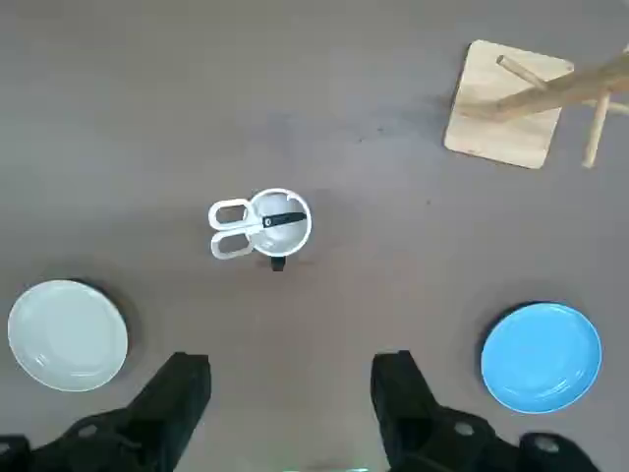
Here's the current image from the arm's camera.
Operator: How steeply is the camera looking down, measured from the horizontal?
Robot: 80 degrees.
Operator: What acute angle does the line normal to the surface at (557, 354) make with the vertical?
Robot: 4 degrees.
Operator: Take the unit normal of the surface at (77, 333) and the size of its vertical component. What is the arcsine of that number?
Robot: 89 degrees.
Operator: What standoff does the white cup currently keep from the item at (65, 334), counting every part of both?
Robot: 0.240 meters.
